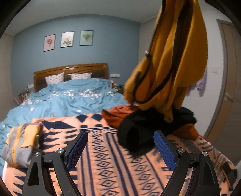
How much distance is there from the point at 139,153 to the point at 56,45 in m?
2.405

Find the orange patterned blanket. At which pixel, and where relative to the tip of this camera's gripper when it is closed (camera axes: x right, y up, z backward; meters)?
[105,158], offset (-0.048, -0.130, -0.125)

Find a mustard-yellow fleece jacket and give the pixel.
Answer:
(170, 60)

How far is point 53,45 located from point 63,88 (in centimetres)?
126.3

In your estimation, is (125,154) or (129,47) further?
(129,47)

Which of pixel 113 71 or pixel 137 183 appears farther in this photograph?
pixel 113 71

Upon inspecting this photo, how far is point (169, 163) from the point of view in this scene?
66 mm

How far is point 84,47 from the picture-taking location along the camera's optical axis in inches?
66.98

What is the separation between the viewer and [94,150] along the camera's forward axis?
27.6cm

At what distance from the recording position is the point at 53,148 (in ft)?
0.812

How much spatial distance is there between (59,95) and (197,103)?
1.926 m

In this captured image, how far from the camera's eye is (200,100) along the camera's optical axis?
1.023m

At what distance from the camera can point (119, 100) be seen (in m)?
1.049

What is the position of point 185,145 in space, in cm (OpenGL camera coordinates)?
(27.5, -16.8, -30.2)

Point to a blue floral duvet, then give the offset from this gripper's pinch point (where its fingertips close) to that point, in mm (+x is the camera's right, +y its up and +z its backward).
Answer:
[72,99], offset (-545, 103, -812)

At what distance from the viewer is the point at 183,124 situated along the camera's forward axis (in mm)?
371

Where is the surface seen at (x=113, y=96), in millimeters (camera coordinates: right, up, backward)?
(-93, 121, -1211)

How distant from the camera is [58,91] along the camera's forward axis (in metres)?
1.130

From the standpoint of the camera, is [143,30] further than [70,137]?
Yes

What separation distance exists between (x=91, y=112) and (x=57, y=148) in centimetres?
54.8
